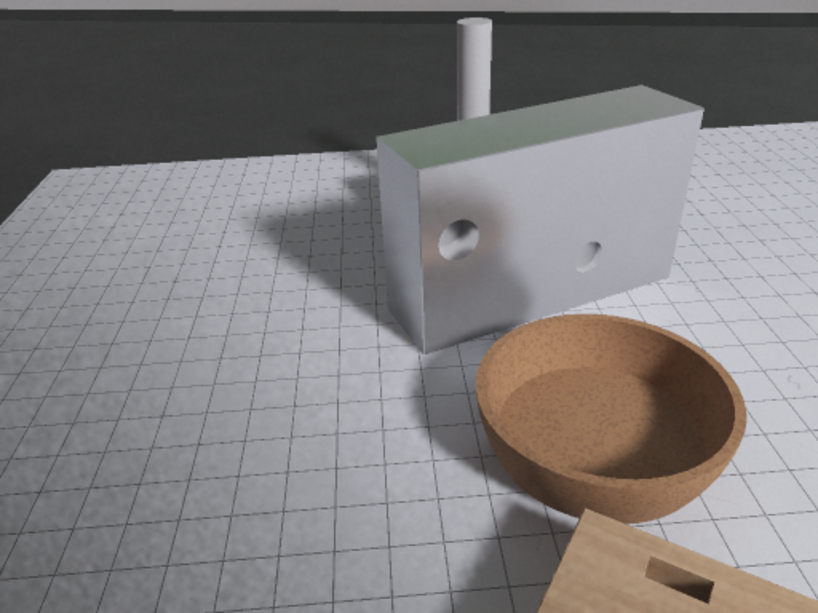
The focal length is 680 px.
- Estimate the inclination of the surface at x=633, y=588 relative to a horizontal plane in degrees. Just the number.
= 0
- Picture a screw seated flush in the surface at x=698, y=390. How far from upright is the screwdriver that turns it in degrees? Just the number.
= 74
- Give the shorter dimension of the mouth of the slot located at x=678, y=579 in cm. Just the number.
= 0.7
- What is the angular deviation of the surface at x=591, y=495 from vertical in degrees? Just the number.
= 10
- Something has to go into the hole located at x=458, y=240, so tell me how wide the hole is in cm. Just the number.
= 1.6
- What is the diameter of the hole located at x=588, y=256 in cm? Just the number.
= 1.4
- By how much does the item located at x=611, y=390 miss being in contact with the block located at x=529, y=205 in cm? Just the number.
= 2.6
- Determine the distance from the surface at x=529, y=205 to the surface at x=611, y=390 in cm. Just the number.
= 7.4
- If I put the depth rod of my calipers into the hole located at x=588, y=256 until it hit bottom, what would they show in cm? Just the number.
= 0.3
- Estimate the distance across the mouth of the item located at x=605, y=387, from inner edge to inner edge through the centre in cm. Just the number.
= 7.6
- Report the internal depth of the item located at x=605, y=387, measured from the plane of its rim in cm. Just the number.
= 1.9
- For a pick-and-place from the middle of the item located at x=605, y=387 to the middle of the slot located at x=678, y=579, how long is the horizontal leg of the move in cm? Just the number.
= 6.5
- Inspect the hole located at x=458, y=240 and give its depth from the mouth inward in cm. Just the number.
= 1.2
